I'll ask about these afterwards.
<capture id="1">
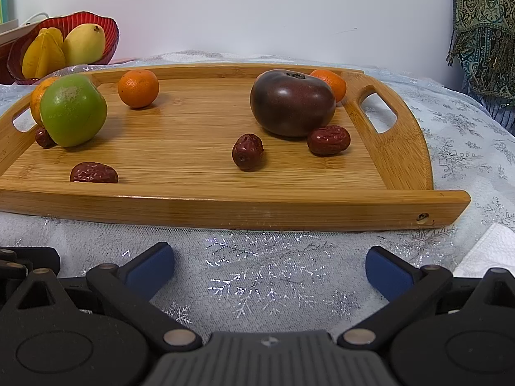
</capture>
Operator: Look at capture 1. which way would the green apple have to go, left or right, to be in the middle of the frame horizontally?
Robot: right
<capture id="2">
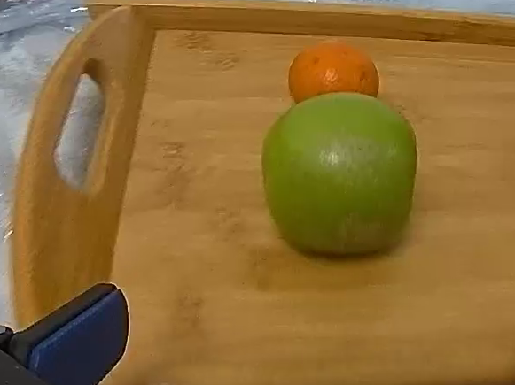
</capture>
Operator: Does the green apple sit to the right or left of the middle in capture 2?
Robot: right
